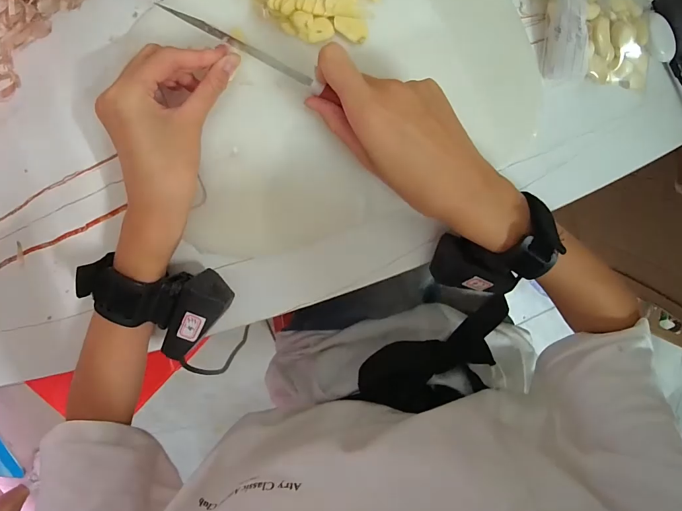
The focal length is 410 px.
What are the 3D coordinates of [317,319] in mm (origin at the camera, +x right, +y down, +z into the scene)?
(-26, 74, 462)

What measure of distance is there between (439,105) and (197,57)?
0.487 ft

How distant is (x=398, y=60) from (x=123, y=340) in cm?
28.4

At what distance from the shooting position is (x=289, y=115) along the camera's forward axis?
26.1 centimetres

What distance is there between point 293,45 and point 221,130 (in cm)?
7.8

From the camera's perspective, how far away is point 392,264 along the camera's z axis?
1.001 feet

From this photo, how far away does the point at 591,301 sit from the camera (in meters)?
0.27

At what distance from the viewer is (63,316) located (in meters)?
0.29

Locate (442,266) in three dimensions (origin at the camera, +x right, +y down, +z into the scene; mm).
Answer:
(73, 9, 285)

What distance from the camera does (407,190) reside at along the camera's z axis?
0.748ft

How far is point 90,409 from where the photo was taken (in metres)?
0.28

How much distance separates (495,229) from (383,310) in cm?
23.5

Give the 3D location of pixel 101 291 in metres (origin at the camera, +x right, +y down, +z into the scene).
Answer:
(-0.153, 0.026, 0.229)

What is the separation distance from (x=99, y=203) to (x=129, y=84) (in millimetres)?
118

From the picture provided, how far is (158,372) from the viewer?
0.62 metres

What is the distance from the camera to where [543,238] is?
9.09 inches

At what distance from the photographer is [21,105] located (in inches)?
9.27
